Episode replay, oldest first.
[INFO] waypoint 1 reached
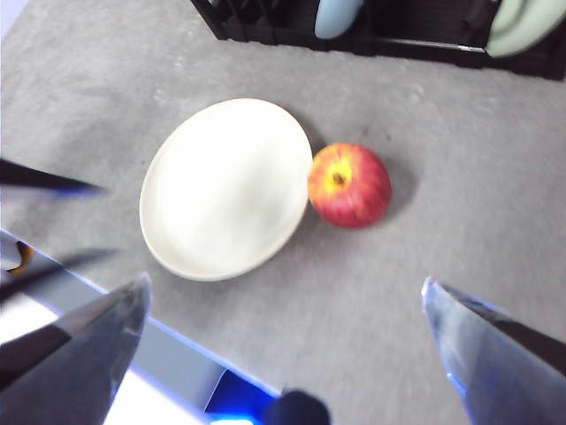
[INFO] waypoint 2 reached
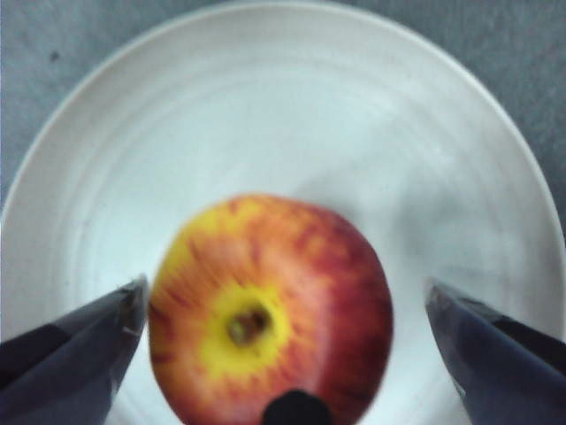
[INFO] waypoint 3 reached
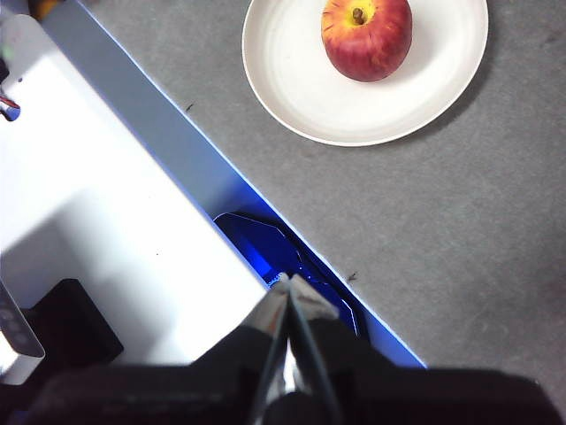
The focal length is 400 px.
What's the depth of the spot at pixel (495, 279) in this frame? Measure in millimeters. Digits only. 301
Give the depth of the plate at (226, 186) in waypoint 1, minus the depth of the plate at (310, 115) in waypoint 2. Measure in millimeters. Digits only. 273
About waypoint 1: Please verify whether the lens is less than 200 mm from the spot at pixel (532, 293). no
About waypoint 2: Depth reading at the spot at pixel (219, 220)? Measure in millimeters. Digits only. 102
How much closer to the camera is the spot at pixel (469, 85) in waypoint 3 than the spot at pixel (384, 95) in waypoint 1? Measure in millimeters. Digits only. 82
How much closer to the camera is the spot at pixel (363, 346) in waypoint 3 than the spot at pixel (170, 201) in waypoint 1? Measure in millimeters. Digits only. 375
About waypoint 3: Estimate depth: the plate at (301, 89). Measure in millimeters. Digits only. 359
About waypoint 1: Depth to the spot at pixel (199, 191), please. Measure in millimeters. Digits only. 453
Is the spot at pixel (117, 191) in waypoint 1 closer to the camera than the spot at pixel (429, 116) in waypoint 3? no
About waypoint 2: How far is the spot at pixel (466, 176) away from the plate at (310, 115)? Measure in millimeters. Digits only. 67
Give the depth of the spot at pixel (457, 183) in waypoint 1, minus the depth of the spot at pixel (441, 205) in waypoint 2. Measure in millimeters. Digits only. 195
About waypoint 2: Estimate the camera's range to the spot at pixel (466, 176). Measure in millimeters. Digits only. 153
